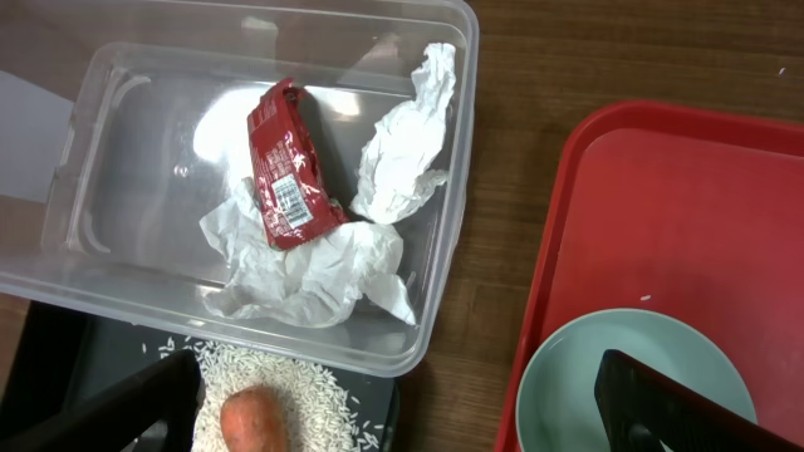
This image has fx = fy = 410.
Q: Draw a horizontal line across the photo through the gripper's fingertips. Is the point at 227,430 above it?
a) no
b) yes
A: a
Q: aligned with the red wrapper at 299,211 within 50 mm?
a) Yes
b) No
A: b
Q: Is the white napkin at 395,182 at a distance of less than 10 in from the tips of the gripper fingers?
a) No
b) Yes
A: b
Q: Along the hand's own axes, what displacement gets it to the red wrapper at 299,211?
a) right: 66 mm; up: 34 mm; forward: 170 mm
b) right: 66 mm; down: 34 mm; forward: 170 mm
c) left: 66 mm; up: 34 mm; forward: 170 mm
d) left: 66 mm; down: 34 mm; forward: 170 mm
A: d
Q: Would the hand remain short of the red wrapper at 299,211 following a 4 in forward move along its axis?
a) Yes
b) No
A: a
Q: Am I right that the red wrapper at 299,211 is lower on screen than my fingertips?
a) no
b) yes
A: a
